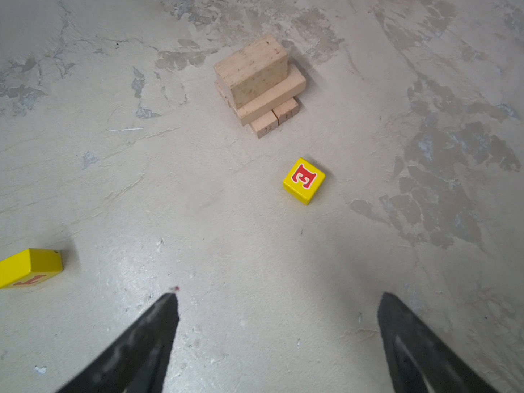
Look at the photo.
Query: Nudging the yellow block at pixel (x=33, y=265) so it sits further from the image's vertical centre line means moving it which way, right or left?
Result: left
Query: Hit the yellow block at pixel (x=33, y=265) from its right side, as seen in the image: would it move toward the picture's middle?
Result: no
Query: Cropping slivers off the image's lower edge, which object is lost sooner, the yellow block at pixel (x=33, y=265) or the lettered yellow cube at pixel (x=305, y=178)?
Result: the yellow block
